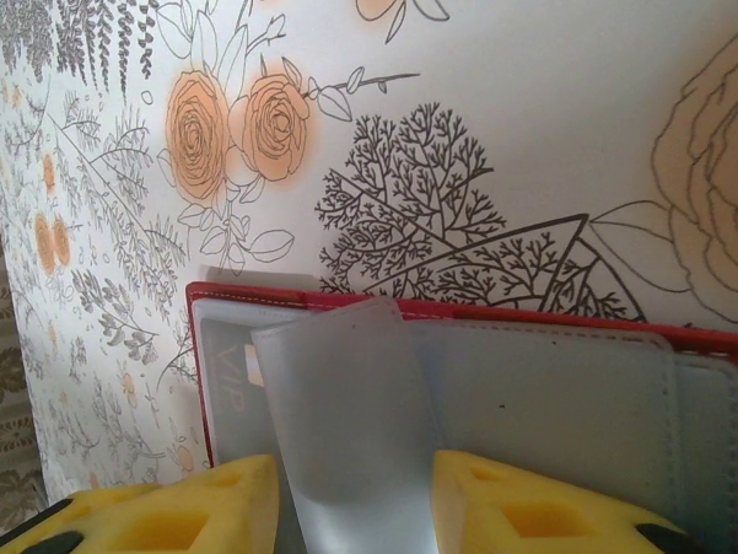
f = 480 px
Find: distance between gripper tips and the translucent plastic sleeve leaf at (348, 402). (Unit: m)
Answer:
0.014 m
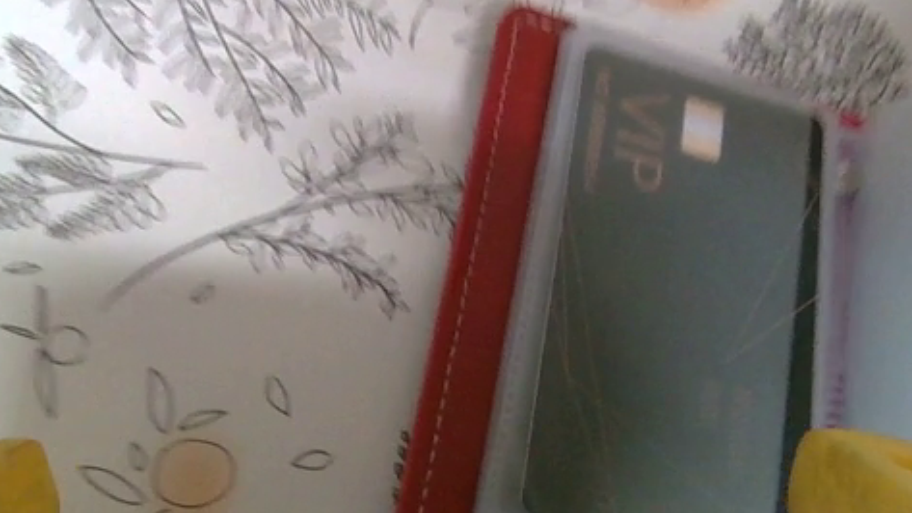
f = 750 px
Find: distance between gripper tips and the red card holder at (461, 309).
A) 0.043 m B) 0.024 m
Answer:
A
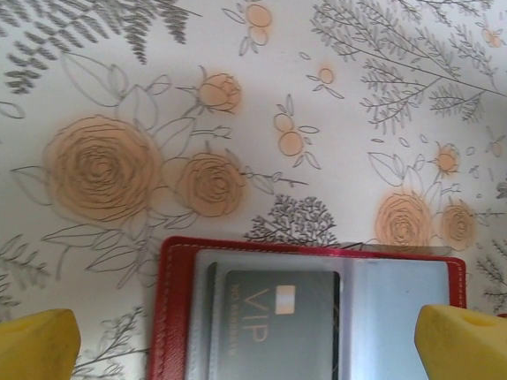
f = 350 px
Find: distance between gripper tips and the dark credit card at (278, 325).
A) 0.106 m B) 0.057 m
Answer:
B
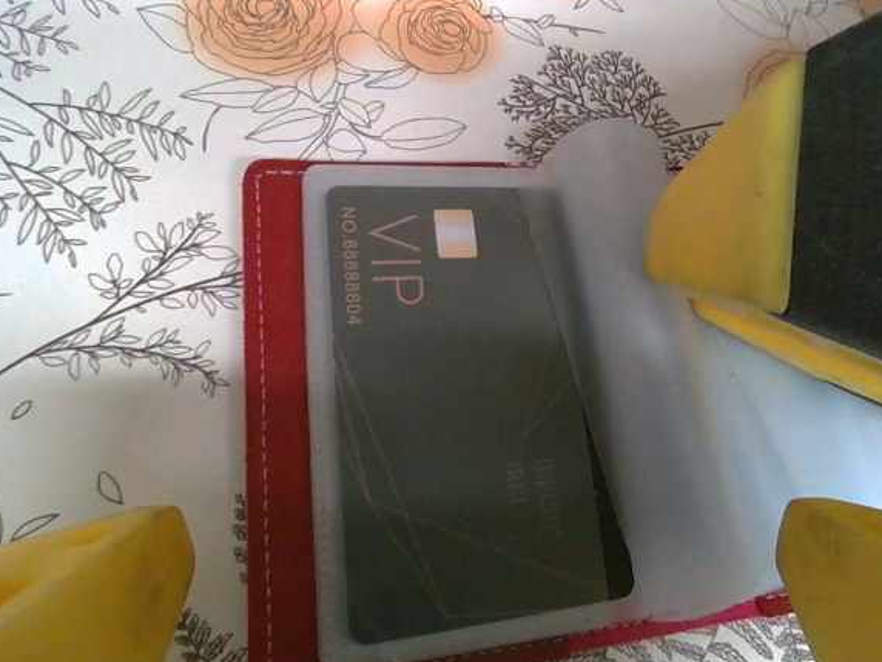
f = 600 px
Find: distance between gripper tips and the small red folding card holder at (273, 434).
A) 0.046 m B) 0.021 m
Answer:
A
